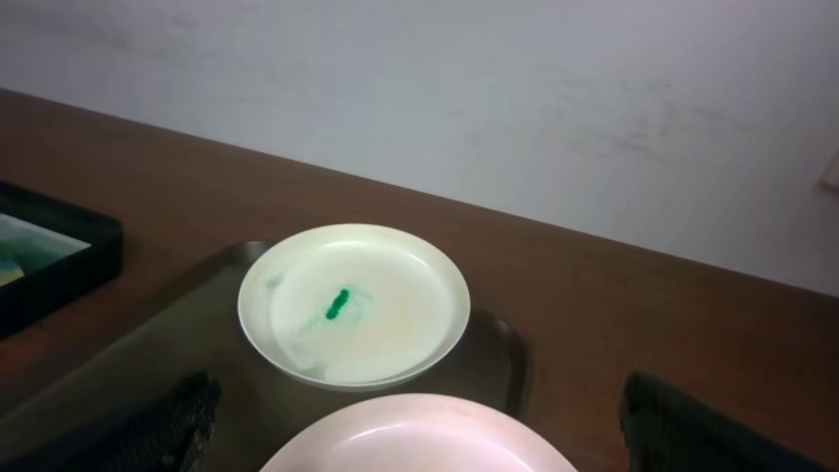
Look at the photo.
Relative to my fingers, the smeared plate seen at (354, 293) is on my left.
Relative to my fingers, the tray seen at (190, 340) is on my left.
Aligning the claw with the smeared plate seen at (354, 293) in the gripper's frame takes 59 millimetres left and 143 millimetres down.
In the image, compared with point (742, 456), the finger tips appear higher.
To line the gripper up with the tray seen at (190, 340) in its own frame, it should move 171 millimetres left and 134 millimetres down.
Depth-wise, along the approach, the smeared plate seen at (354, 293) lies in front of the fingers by 265 millimetres.
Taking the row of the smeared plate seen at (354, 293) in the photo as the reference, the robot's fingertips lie below it.
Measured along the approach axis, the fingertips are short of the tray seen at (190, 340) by 184 millimetres.
